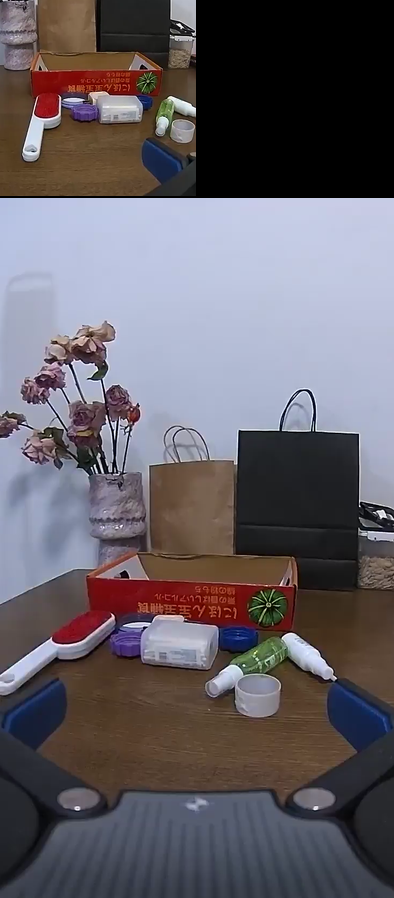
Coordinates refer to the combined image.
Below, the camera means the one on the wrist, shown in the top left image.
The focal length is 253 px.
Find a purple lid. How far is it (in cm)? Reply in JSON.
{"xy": [84, 112], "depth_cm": 49.0}
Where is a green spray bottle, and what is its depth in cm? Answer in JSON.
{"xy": [163, 114], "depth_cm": 46.2}
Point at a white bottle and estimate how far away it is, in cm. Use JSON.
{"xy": [185, 107], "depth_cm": 49.9}
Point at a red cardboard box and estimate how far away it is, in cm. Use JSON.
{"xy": [93, 82], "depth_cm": 60.9}
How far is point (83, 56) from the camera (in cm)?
82.3
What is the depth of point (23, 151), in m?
0.363
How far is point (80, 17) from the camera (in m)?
0.870
